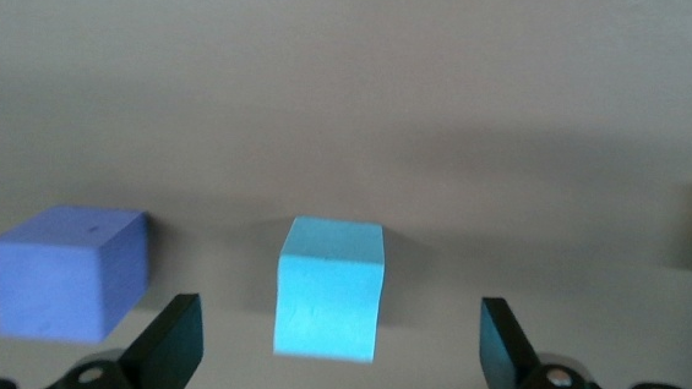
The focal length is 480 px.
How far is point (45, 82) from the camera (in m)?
0.305
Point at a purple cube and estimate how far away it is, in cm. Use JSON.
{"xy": [67, 269], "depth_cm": 26.7}
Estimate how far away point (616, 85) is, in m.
0.304
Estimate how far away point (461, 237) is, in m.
0.326
